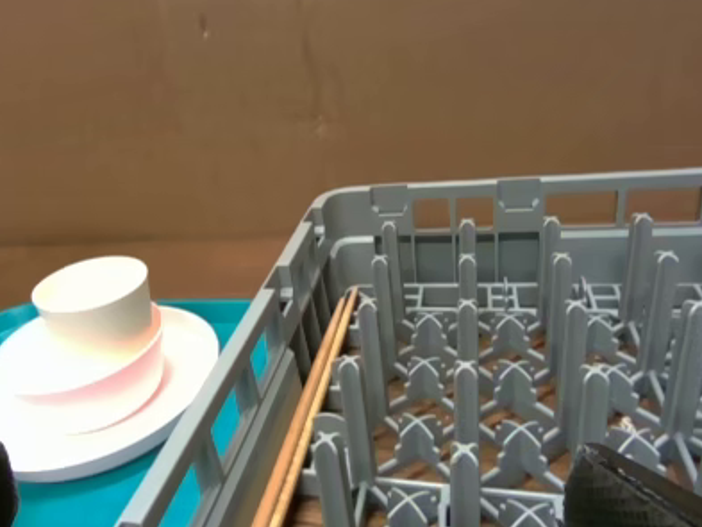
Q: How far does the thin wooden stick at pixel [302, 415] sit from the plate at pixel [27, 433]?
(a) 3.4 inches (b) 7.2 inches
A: b
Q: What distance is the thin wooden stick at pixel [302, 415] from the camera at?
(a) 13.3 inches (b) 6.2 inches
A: a
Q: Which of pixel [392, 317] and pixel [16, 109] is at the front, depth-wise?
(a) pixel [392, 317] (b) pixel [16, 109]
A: a
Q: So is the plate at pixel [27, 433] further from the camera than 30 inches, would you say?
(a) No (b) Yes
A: a
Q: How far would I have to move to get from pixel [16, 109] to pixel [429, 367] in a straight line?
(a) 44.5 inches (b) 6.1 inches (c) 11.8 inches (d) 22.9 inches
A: d
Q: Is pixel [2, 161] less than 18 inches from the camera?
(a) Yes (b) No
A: b
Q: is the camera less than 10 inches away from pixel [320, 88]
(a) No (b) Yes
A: a
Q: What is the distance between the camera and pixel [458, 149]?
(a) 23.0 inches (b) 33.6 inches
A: a
